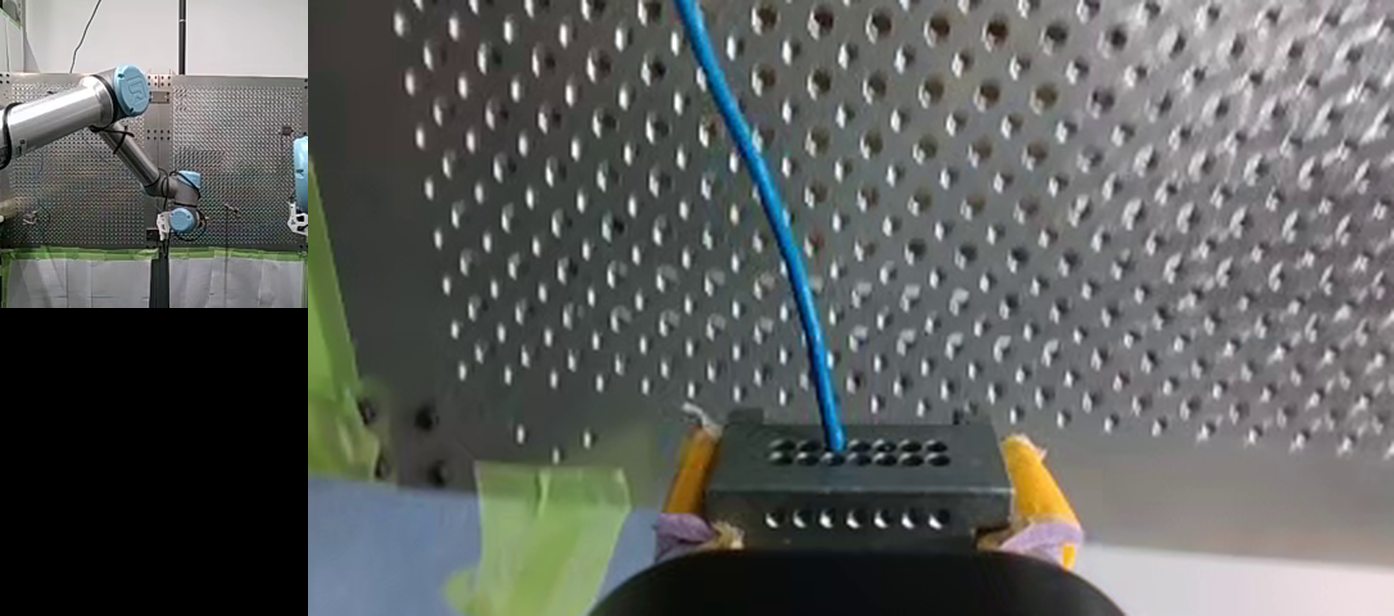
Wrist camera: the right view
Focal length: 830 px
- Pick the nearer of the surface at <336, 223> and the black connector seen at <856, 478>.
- the black connector seen at <856, 478>
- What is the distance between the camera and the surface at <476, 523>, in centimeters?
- roughly 47.4 cm
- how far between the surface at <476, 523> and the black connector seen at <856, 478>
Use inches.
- roughly 17.1 in
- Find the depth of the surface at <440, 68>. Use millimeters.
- roughly 308 mm
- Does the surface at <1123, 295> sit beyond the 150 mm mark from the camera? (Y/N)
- Y
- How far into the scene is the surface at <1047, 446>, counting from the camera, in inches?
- roughly 14.2 in
